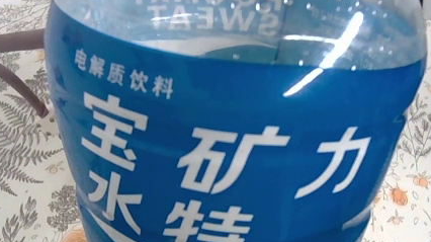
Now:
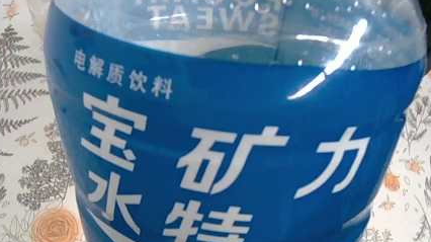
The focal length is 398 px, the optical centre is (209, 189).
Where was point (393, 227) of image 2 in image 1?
[402, 241]
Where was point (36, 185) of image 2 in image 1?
[64, 209]
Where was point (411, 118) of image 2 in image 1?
[417, 135]
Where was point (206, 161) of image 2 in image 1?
moved
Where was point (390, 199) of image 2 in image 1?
[398, 214]
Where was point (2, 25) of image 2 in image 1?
[34, 68]
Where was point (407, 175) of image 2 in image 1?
[415, 190]
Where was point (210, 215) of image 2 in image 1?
moved
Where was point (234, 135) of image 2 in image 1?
moved
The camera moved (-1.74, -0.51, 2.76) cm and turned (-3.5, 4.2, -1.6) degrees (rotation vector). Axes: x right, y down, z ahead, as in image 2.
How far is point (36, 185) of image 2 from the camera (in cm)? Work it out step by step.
In image 1: (64, 209)
Lens distortion: small
Corrected for the turn = (64, 209) rotated by (3.5, -4.2, 1.6) degrees = (30, 180)
Shift in x = 30 − 36 = -6 px, too small to triangulate
Estimated depth ≈ 35.8 cm
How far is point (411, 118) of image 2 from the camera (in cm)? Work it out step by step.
In image 1: (417, 135)
Lens distortion: small
Corrected for the turn = (417, 135) rotated by (3.5, -4.2, 1.6) degrees = (385, 118)
Shift in x = 385 − 411 = -26 px
Pixels from centre = 385 − 209 = 176 px
Depth = (focal length × move right − pixels from centre × move ahead) / shift = (398 × (-1.74) − 176 × 2.76) / (-26) = (-692.52 − 485.76) / (-26) = -1178.28 / (-26) = 45.3 cm
